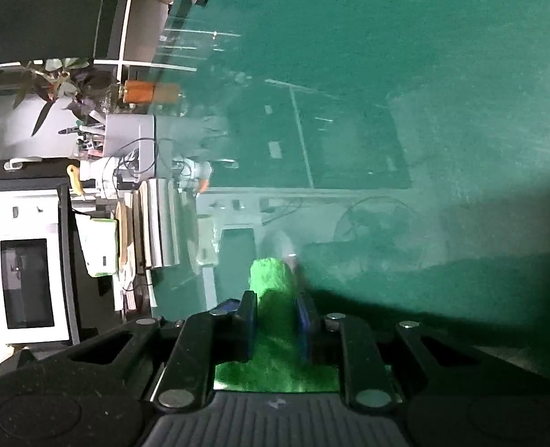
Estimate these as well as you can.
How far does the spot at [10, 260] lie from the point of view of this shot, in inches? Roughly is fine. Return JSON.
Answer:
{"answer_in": 30}
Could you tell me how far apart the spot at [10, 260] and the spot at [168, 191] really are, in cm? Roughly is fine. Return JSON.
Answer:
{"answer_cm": 72}
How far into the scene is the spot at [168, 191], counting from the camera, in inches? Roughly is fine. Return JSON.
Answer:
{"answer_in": 18}
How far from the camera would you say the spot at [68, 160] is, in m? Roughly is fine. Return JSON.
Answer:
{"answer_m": 1.01}
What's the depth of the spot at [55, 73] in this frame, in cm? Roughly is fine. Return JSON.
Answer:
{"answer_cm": 55}
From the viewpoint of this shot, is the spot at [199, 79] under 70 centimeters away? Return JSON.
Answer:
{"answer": true}
